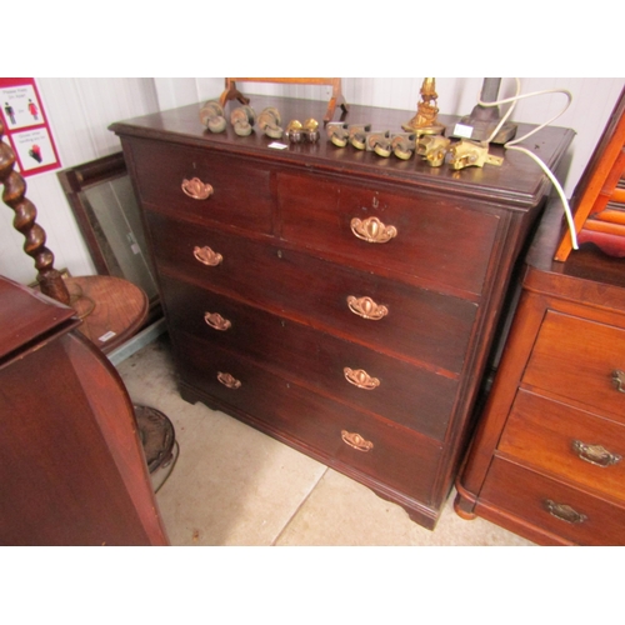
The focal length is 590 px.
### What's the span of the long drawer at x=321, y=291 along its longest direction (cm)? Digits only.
88

